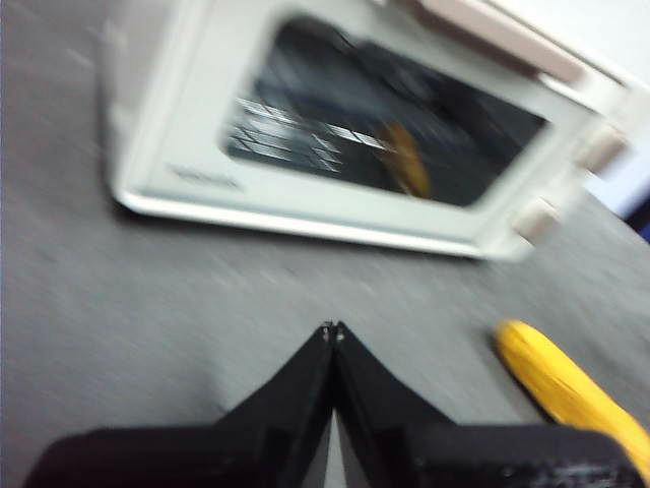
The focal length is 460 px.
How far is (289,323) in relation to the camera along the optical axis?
27.9 centimetres

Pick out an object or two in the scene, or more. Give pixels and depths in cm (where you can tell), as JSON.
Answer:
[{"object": "corn", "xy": [569, 386], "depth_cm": 31.8}, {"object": "oven", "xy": [345, 133]}]

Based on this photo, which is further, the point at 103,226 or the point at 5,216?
the point at 103,226

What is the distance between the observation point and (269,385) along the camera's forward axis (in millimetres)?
93

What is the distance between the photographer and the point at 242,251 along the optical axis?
0.307m

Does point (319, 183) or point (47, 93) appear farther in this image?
point (47, 93)

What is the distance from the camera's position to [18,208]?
0.807 ft

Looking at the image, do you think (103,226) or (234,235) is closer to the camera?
(103,226)

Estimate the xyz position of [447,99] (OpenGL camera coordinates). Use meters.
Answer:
(0.069, 0.087, -0.277)

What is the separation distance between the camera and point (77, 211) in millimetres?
264

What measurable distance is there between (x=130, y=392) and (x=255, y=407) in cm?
14.5

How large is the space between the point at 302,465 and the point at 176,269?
0.207 metres

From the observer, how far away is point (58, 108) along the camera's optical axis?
32.3cm

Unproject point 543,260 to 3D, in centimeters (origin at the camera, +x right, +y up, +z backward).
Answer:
(25.4, -1.9, -55.7)

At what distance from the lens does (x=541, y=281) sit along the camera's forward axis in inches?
20.13

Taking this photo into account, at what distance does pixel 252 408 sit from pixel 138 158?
186mm

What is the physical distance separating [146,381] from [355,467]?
14.9 centimetres

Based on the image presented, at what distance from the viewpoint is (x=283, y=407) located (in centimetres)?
8.4
